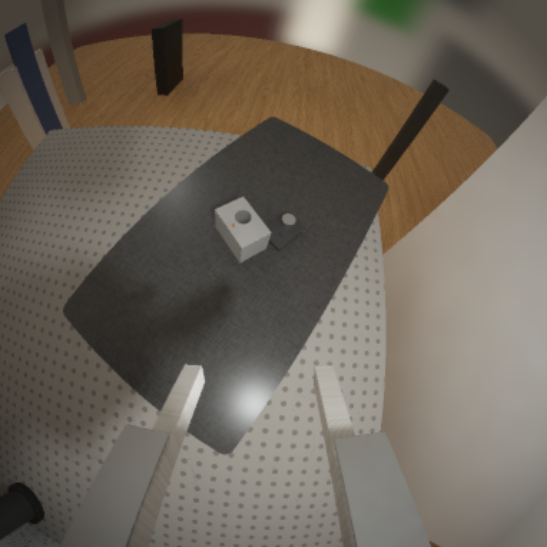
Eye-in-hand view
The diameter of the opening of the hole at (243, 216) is 2.8 centimetres.
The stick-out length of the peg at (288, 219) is 1.7 centimetres.
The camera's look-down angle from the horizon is 66°.
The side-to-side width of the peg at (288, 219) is 2.5 centimetres.
